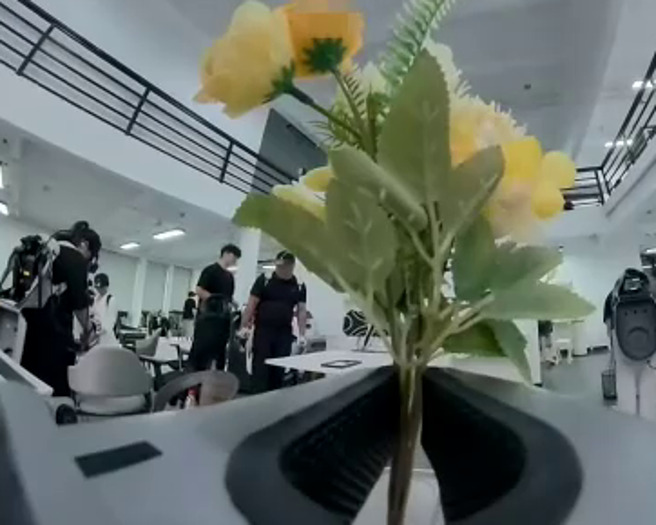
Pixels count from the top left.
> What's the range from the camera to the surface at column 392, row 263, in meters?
Estimated at 0.093m.
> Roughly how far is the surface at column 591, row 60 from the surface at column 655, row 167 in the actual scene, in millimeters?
Roughly 2368mm.
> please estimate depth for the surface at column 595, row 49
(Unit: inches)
Roughly 77.4in from the viewpoint.
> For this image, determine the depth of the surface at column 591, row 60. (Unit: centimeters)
215.5cm from the camera.
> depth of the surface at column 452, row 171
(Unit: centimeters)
That's 8.3cm.
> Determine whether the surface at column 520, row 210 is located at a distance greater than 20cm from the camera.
No
